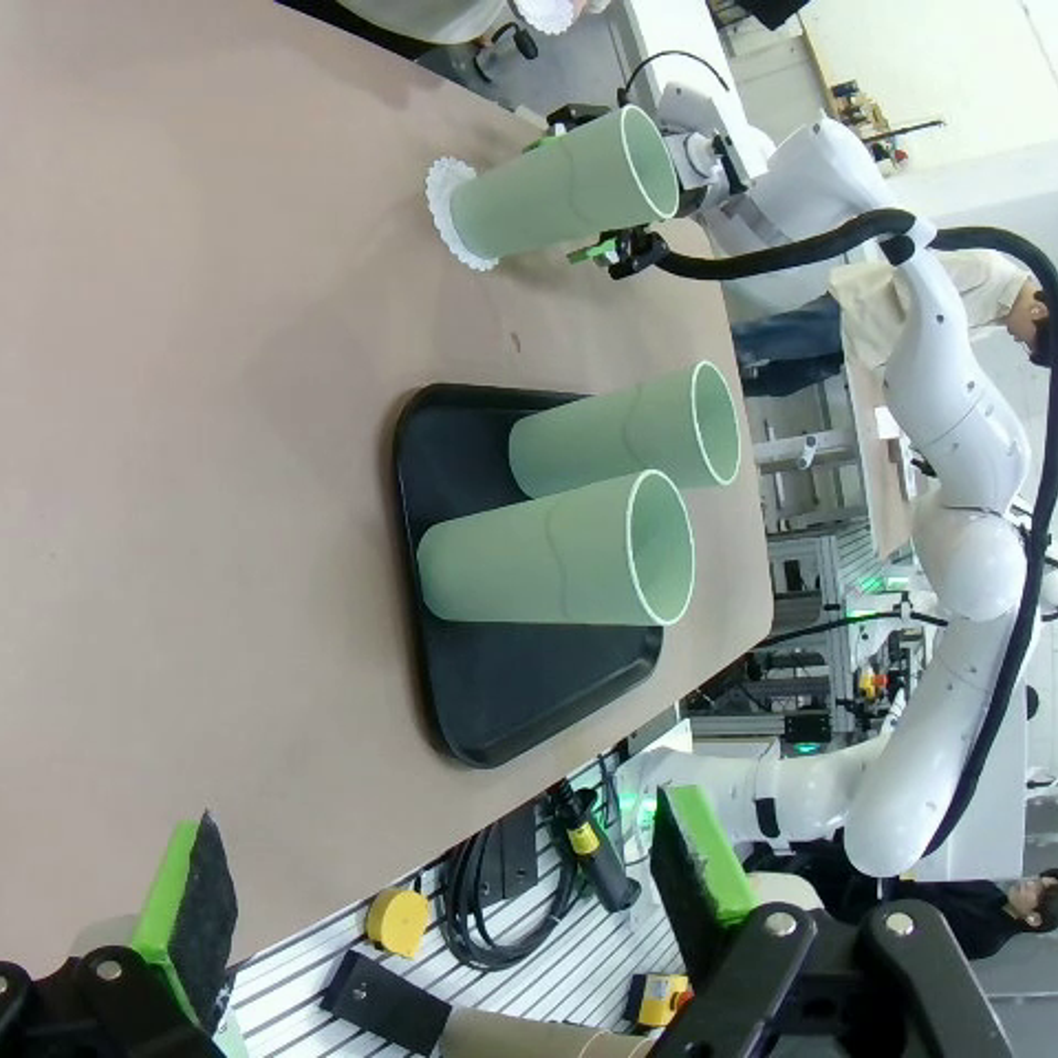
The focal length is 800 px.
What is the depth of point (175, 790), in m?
0.361
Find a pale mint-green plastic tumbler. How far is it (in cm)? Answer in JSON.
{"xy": [598, 552], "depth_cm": 40.9}
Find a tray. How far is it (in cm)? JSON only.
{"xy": [505, 684], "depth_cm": 56.9}
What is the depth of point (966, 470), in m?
0.638
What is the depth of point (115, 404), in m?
0.361
